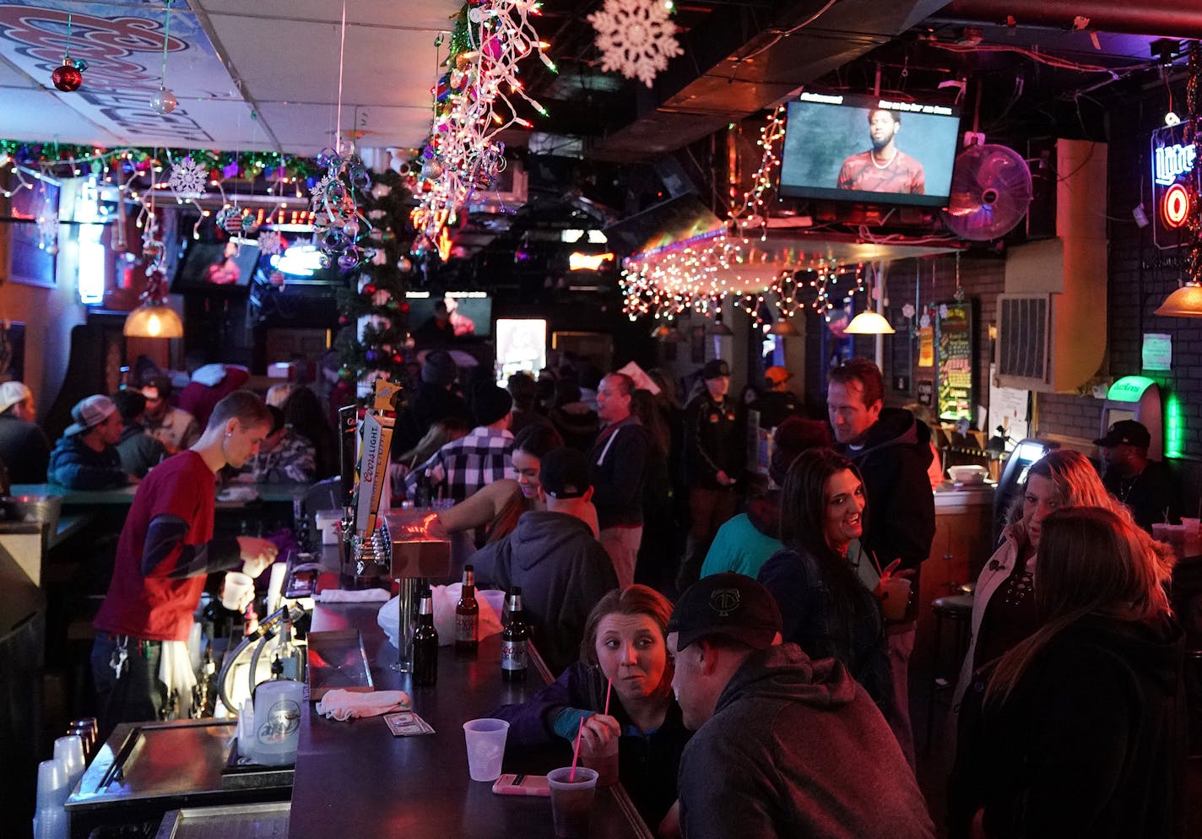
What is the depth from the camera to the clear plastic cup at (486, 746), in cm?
227.7
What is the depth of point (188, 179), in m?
5.68
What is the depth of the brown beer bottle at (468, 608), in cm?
326.2
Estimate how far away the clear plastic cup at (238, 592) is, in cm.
426.6
